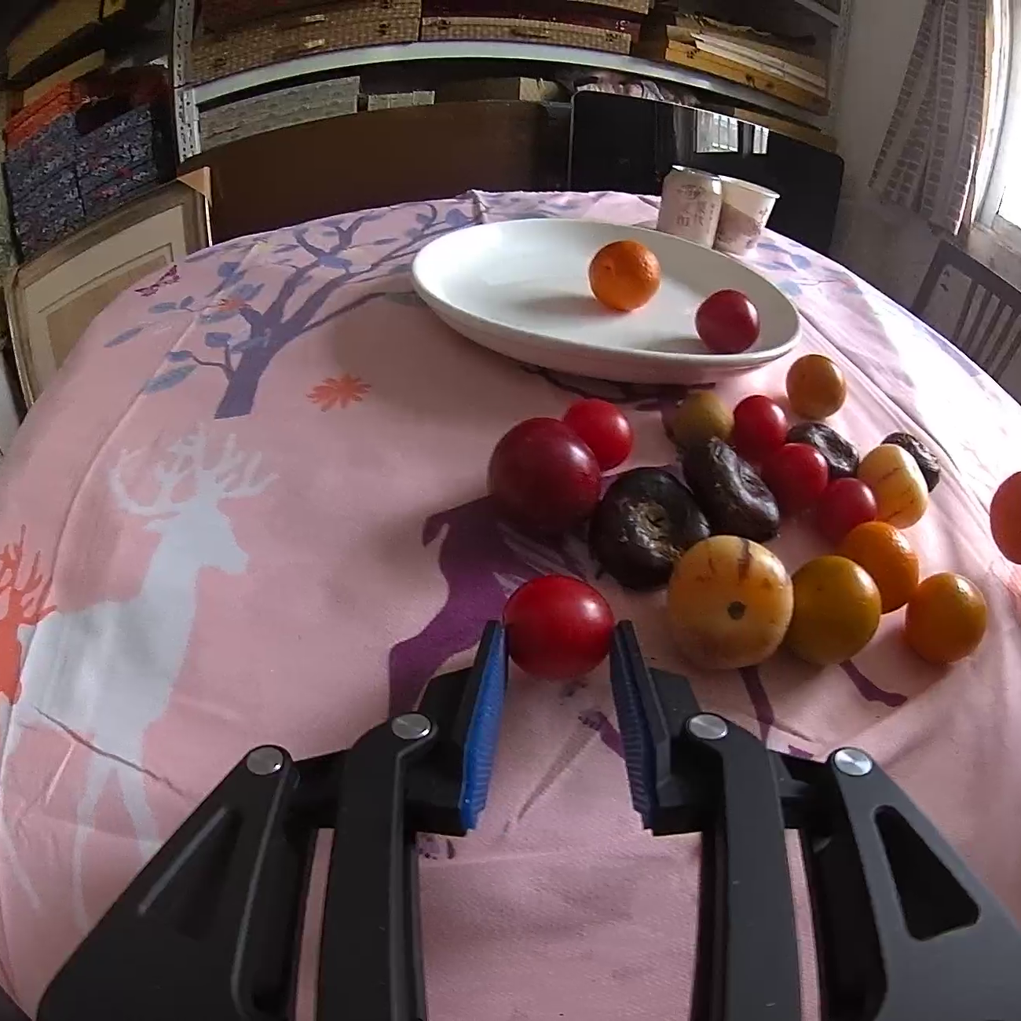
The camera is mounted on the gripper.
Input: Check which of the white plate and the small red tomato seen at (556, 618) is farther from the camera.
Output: the white plate
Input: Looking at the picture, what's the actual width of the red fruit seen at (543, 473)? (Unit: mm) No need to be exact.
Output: approximately 37 millimeters
